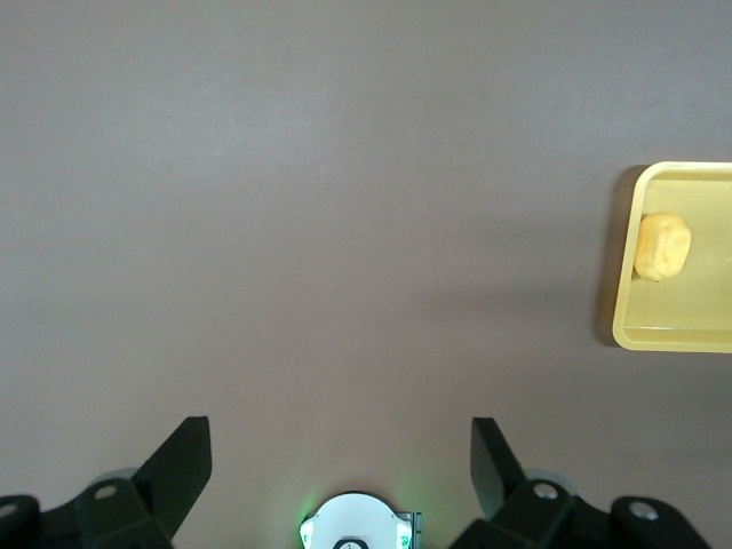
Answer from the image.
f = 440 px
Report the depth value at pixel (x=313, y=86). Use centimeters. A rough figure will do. 59 centimeters from the camera.
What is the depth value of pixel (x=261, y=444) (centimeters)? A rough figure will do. Pixel (x=261, y=444) sits about 72 centimeters away.
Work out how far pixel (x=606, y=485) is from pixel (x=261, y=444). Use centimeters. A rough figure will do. They're about 56 centimeters apart.
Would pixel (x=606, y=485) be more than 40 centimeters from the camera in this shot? Yes.
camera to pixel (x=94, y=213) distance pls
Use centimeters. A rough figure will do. It's about 65 centimeters away.
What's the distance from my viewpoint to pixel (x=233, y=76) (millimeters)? Around 592 millimeters.
